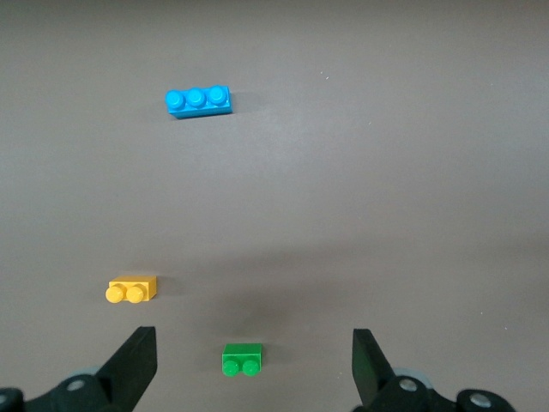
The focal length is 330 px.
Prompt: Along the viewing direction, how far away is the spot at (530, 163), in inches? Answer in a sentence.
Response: Looking through the camera, the spot at (530, 163) is about 22.1 inches away.

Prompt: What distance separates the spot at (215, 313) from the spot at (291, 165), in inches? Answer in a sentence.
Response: The 3D distance between the spot at (215, 313) and the spot at (291, 165) comes to 11.1 inches.

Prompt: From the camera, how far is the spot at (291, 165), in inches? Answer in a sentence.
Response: The spot at (291, 165) appears at a camera distance of 21.7 inches.

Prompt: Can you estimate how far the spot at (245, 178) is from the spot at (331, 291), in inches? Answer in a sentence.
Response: Between the spot at (331, 291) and the spot at (245, 178), the distance is 9.5 inches.

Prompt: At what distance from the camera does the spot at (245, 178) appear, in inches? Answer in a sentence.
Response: From the lens, the spot at (245, 178) is about 21.7 inches away.

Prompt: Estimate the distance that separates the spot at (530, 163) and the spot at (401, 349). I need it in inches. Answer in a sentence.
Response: The segment joining the spot at (530, 163) and the spot at (401, 349) has a length of 15.3 inches.

